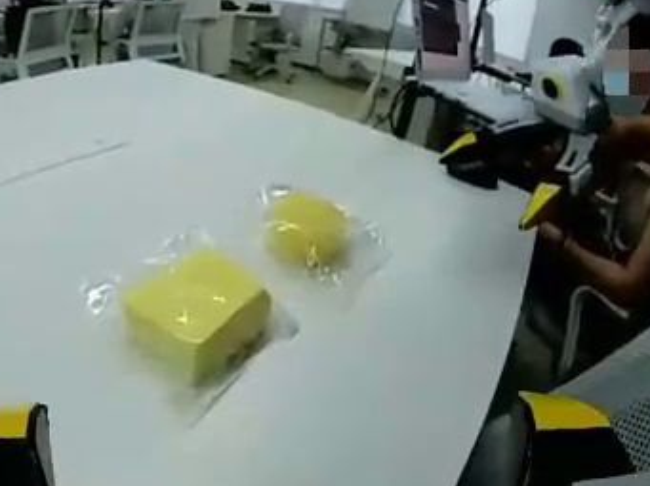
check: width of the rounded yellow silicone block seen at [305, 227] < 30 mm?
Nope.
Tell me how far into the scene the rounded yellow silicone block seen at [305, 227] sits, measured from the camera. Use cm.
Its depth is about 37.6 cm.
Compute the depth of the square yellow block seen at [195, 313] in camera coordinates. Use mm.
Maybe 259 mm.
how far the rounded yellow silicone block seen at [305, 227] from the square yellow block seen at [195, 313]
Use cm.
Looks like 15.2 cm.
